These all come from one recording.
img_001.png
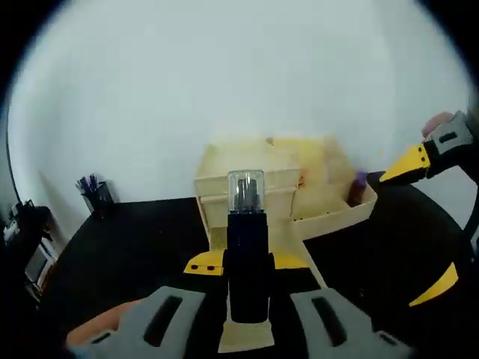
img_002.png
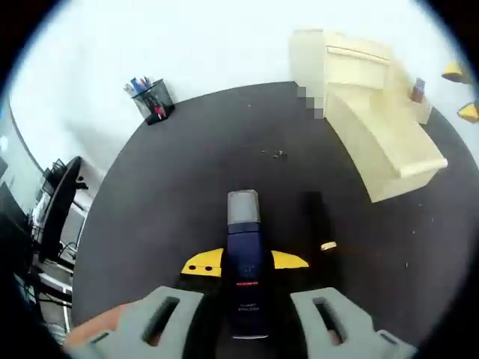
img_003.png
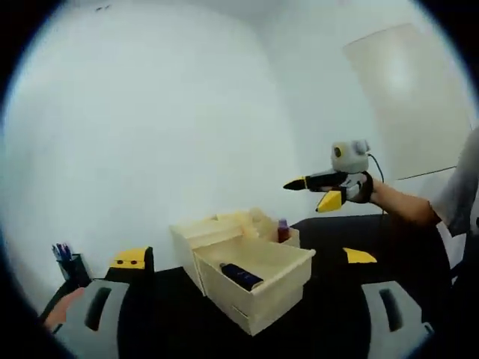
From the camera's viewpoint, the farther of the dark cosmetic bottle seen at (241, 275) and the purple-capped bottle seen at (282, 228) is the purple-capped bottle.
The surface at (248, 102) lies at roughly 717 mm from the camera.
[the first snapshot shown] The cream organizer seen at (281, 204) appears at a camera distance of 215 mm.
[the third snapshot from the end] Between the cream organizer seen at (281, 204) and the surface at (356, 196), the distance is 193 mm.
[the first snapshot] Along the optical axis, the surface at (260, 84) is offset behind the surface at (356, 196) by 55 mm.
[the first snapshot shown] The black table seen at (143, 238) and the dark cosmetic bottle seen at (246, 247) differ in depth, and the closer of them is the dark cosmetic bottle.
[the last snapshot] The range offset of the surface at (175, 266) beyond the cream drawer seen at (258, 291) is 291 mm.
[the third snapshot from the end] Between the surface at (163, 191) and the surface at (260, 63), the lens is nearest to the surface at (260, 63).
